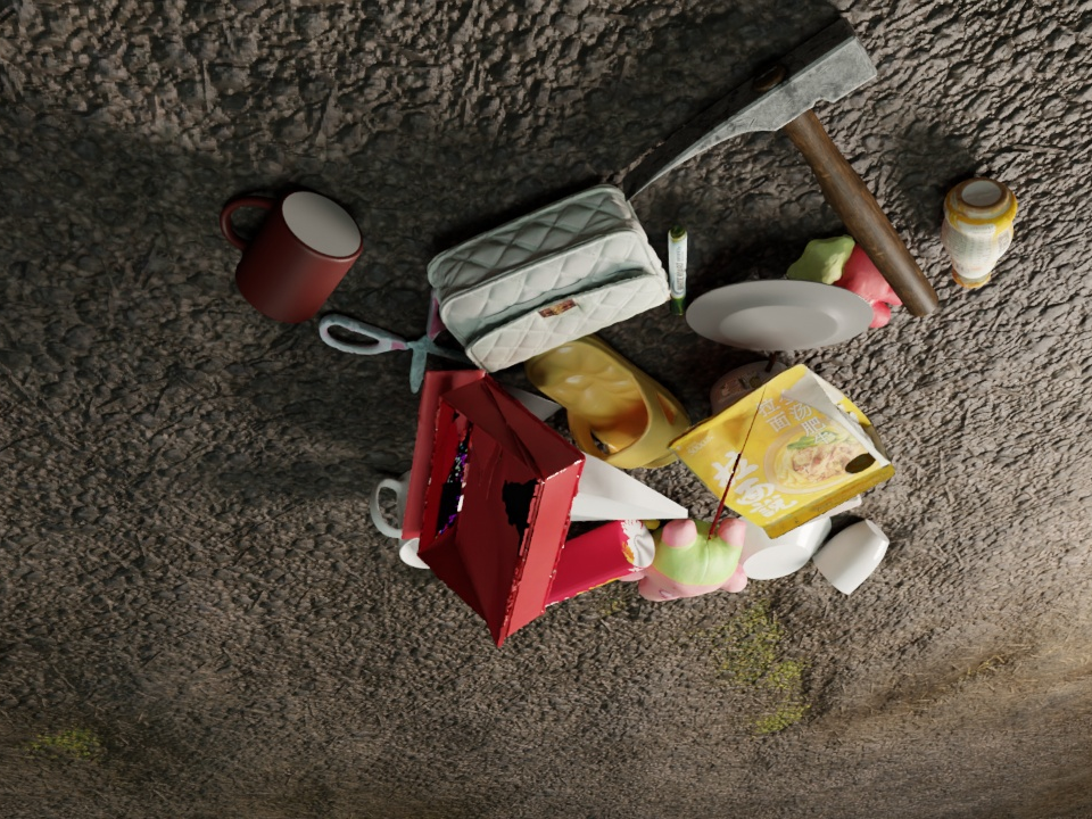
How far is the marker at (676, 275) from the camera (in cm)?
94.9
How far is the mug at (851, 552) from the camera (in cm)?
145.3
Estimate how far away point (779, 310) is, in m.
1.00
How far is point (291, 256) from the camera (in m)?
0.81
